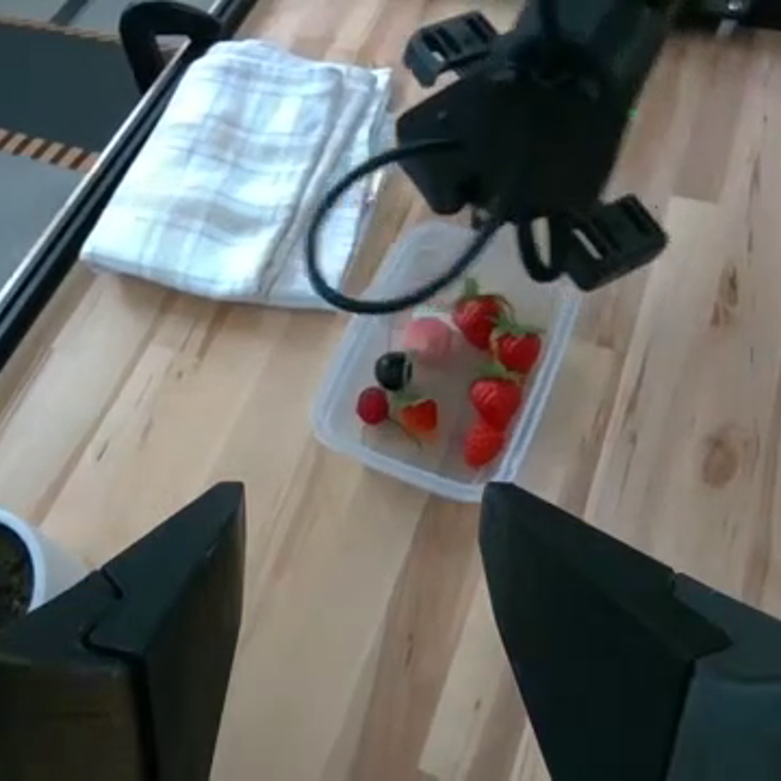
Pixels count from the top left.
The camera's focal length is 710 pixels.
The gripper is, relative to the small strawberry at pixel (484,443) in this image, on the left.
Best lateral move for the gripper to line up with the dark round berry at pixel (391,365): right.
